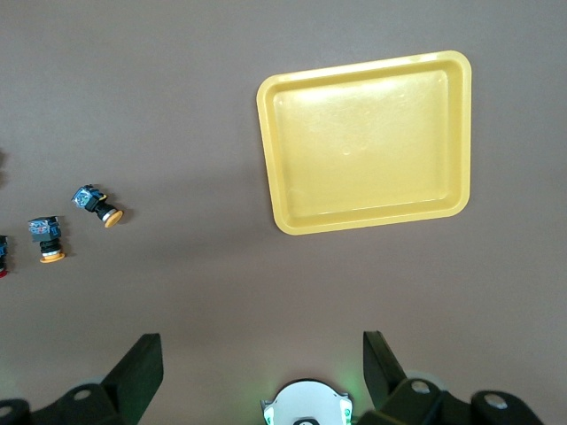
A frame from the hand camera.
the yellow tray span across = 32.9 centimeters.
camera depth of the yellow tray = 57.6 centimeters.
